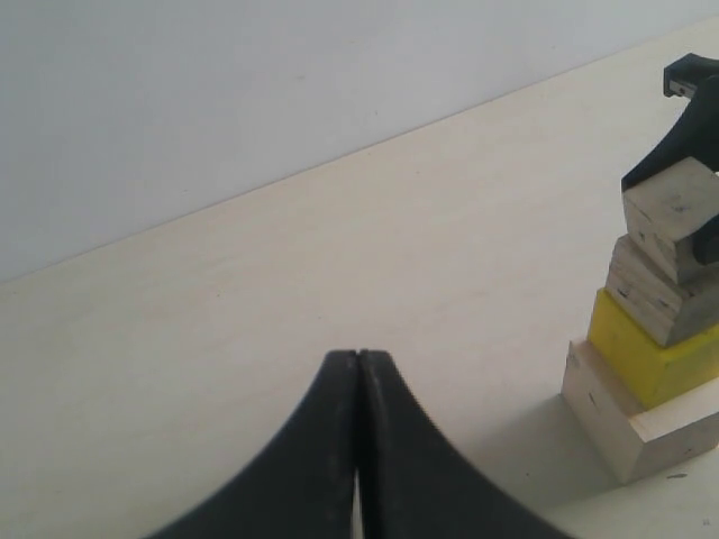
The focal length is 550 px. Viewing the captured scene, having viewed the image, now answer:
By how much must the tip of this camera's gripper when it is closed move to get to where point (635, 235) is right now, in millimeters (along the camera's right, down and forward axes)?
(148, -37, 181)

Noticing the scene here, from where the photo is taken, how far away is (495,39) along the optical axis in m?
0.68

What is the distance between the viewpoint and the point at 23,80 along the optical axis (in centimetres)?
52.8

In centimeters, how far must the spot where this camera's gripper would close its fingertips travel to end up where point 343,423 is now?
3.4

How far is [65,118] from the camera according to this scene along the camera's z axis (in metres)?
0.57

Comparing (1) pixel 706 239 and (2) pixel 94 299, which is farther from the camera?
(2) pixel 94 299

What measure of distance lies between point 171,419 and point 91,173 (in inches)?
11.42

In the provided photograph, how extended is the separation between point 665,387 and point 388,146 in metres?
0.45

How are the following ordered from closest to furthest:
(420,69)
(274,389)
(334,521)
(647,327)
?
1. (334,521)
2. (647,327)
3. (274,389)
4. (420,69)

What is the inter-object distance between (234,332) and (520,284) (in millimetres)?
287

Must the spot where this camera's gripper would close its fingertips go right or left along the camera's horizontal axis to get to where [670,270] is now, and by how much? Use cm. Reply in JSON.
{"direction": "right", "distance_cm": 15.8}

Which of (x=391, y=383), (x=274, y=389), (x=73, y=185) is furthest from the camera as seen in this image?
(x=73, y=185)

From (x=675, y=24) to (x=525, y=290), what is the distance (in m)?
0.49

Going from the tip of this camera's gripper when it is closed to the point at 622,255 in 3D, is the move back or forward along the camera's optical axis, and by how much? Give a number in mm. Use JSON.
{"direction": "forward", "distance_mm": 197}

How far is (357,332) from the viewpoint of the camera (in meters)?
0.53

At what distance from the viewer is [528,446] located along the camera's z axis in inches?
16.98

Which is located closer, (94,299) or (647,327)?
(647,327)

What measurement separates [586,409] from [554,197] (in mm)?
259

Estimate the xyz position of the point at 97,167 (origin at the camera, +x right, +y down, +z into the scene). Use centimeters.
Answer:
(-28.7, -8.4, 61.4)

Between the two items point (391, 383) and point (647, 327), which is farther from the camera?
point (647, 327)

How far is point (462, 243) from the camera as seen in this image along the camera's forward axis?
0.58 metres

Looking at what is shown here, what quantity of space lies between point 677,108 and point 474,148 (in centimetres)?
23.8

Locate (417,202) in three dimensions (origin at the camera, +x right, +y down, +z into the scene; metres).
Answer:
(0.069, -0.048, 0.633)

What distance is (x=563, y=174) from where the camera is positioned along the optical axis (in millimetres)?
620

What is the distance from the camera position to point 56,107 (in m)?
0.56

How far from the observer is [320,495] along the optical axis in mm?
66

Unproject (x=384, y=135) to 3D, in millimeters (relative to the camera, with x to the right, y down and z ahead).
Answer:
(35, -142, 717)
